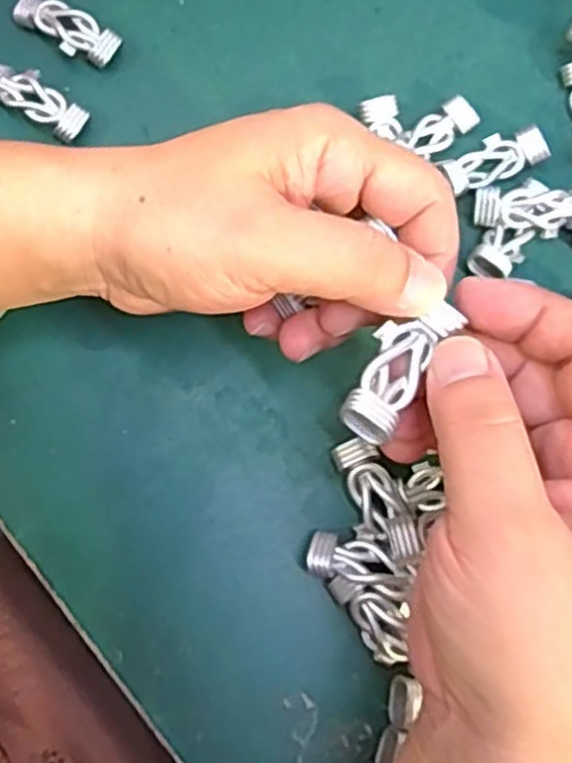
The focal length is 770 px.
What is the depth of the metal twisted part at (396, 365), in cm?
21.0
